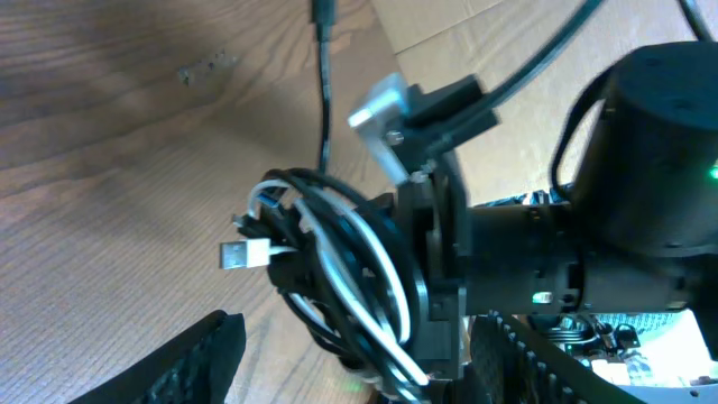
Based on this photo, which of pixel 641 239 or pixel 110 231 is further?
pixel 110 231

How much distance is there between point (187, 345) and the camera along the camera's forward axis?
0.072m

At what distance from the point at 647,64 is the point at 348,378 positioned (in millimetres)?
415

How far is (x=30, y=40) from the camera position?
0.240m

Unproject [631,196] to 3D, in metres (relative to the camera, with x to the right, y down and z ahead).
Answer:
(0.093, -0.002, 0.125)

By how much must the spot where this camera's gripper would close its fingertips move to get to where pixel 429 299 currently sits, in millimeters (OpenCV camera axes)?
(28, 5, 52)

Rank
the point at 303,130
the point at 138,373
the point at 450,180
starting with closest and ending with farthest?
the point at 138,373 < the point at 450,180 < the point at 303,130

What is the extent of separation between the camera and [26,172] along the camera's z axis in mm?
223

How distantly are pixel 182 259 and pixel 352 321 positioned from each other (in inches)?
8.32

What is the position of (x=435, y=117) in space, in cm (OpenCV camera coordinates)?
(2.9, -3.3, 14.0)

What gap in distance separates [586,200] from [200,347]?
147 mm

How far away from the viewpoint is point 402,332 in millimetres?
139

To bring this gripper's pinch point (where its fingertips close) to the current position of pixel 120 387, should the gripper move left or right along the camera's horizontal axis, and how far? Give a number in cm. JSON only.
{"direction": "left", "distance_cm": 3.8}

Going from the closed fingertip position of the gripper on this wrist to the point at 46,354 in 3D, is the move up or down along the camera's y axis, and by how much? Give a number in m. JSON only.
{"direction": "down", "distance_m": 0.056}

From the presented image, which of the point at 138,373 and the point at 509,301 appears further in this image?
the point at 509,301

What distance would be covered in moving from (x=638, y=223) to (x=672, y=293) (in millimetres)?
49

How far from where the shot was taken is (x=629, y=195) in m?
0.125

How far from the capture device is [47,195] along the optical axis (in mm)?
229

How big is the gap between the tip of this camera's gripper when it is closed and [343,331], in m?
0.047

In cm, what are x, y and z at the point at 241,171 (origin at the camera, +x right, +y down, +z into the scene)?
(-12.0, -3.1, 36.5)

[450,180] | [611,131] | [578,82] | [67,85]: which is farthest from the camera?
[578,82]

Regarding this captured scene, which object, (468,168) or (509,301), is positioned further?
(468,168)

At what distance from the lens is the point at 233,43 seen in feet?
1.299

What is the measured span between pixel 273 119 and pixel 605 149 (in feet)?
1.175

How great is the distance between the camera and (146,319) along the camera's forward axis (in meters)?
0.261

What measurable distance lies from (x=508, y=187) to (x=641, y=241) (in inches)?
30.40

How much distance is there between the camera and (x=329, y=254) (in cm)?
13.5
